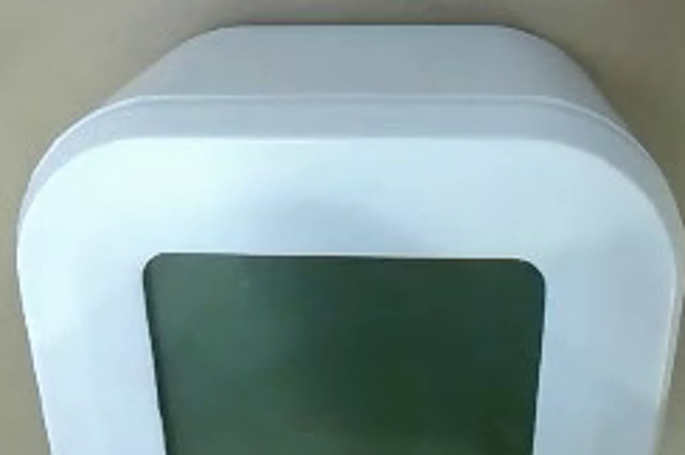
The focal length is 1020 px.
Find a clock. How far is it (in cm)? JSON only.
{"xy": [352, 310], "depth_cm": 9.1}
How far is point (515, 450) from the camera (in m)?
0.09
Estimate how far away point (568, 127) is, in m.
0.09
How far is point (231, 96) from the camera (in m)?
0.09
